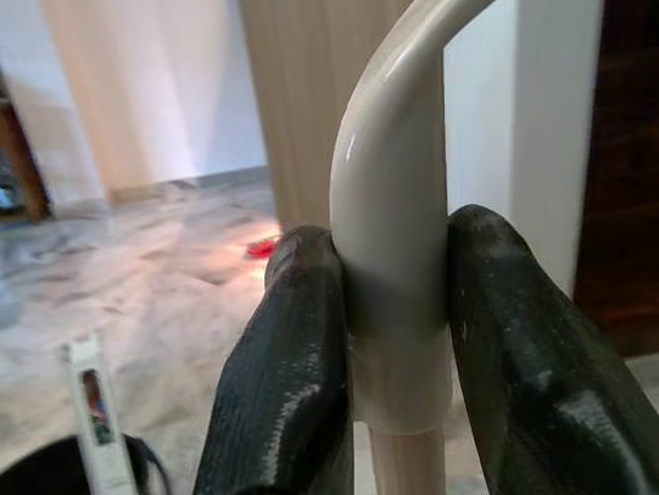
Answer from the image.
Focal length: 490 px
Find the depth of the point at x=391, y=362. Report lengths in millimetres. Roughly 92 millimetres.
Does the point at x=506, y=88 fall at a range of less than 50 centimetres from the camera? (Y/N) N.
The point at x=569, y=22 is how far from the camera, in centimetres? Roughly 76.8 centimetres.
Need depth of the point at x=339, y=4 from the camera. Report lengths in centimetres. Roughly 109.6 centimetres.
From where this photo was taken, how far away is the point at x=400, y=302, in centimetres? Roughly 8.5 centimetres.
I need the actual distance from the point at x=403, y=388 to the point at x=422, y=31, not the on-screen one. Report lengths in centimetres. Roughly 6.4 centimetres.
